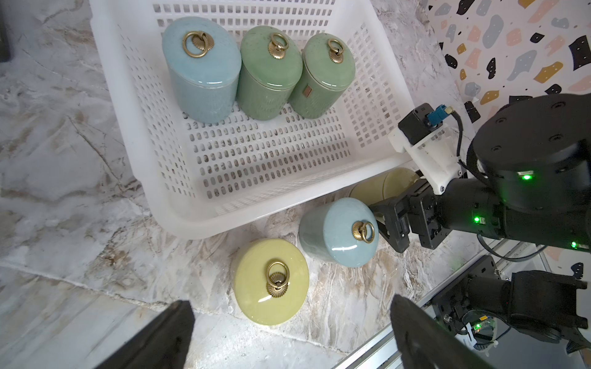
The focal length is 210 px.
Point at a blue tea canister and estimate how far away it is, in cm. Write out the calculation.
Position in the image: (202, 53)
Edges: (170, 77), (241, 59)
Span in pixels = sqrt((241 - 170)^2 + (77 - 59)^2) = 73 px
True span ≈ 7.7 cm
Distance from the camera = focal length * true span / span in pixels = 210 * 7.7 / 73 = 22.2 cm
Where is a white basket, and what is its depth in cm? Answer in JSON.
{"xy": [220, 174], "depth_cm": 28.9}
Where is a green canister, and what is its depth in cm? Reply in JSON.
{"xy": [329, 63], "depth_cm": 27.0}
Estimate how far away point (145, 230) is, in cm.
25.2
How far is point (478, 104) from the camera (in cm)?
56.4
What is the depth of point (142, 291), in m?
0.240
